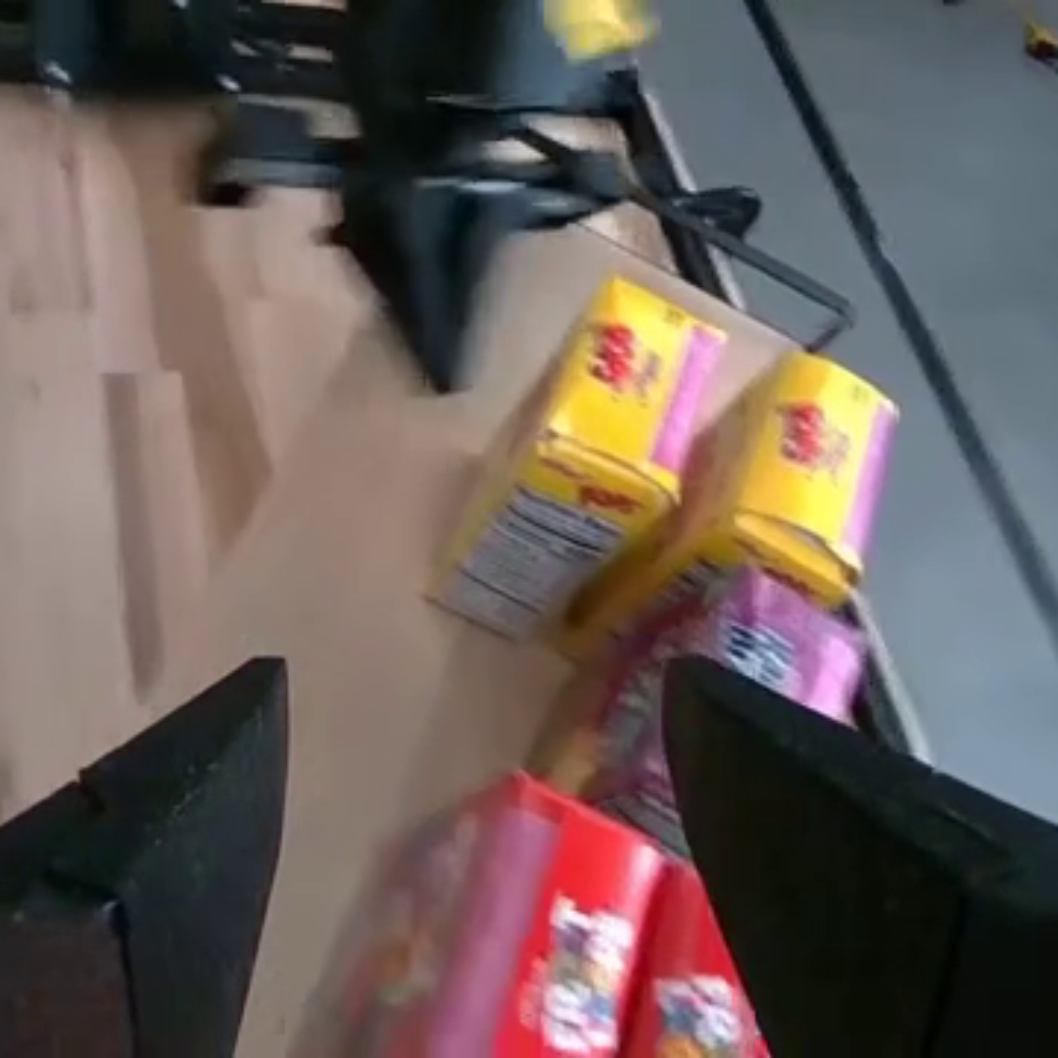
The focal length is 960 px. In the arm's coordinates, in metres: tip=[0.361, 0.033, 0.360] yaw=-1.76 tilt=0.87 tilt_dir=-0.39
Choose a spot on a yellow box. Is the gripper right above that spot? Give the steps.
Yellow box: at (786, 465)
Where the gripper would land: (235, 943)
Offset right in the image: about 0.128 m
Offset up in the image: about 0.109 m
Image right, in the arm's axes = (cos(yaw), sin(yaw)) = (cos(-1.76), sin(-1.76)) = (-0.188, -0.982)
Image up, in the arm's axes = (-sin(yaw), cos(yaw)) = (0.982, -0.188)
Move = offset right * image right + offset up * image up = 0.128 * (-0.188, -0.982) + 0.109 * (0.982, -0.188) = (0.083, -0.146) m
Target = tip + move = (0.361, 0.033) + (0.083, -0.146) = (0.444, -0.113) m
Length of the move = sqrt(0.083^2 + (-0.146)^2) = 0.168 m
Lined up (within 0.02 m)? 0.168 >= 0.02, so no
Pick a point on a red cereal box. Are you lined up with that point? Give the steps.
Red cereal box: at (689, 1018)
Where the gripper would land: (235, 943)
Offset right in the image: about 0.077 m
Offset up in the image: about -0.033 m
Image right, in the arm's axes = (cos(yaw), sin(yaw)) = (cos(-1.76), sin(-1.76)) = (-0.188, -0.982)
Image up, in the arm's axes = (-sin(yaw), cos(yaw)) = (0.982, -0.188)
Move = offset right * image right + offset up * image up = 0.077 * (-0.188, -0.982) + (-0.033) * (0.982, -0.188) = (-0.047, -0.069) m
Target = tip + move = (0.361, 0.033) + (-0.047, -0.069) = (0.314, -0.036) m
Length of the move = sqrt((-0.047)^2 + (-0.069)^2) = 0.083 m
Lined up (within 0.02 m)? 0.083 >= 0.02, so no
